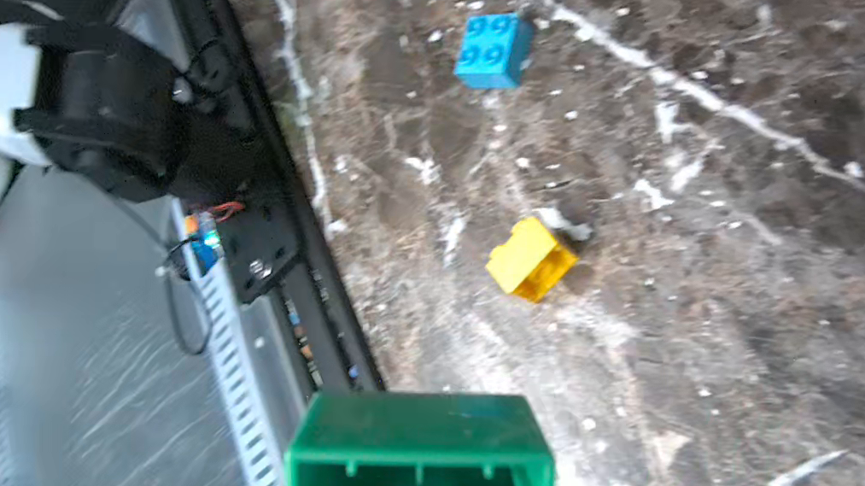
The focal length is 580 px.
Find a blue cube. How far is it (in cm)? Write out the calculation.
Pixel: (494, 33)
Endpoints: (463, 43), (524, 58)
Apparent size = sqrt((524 - 463)^2 + (58 - 43)^2) = 63 px
Actual size: about 3.5 cm
Depth = focal length * actual size / apparent size = 580 * 3.5 / 63 = 32.2 cm
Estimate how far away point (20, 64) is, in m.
0.32
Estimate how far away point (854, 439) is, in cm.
22.2
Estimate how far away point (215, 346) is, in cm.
44.5
